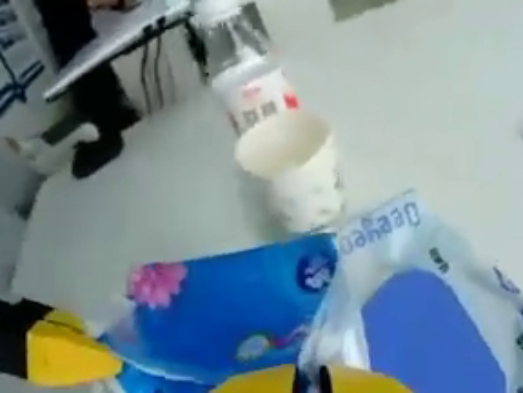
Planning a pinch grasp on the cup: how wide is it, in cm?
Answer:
5.2 centimeters
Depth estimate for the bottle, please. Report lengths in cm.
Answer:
26.5 centimeters
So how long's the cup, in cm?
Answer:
8.6 centimeters
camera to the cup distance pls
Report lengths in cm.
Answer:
25.1 centimeters
